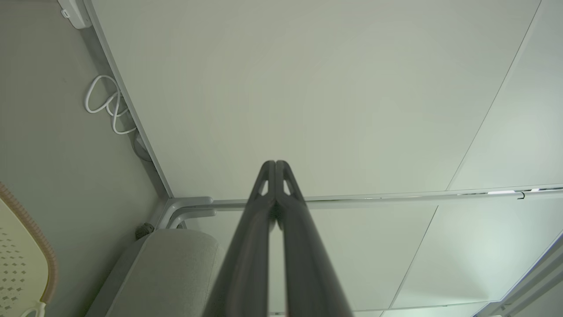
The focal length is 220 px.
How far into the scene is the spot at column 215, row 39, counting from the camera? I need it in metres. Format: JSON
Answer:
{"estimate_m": 0.580}
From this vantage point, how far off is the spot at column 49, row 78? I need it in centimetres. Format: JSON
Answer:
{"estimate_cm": 48.5}
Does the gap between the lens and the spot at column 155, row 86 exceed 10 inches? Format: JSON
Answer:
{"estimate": true}
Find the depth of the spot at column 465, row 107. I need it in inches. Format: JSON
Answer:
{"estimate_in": 27.5}
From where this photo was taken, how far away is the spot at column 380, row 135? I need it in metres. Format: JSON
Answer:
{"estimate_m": 0.759}
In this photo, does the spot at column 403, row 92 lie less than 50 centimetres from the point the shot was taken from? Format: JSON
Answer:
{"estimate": false}
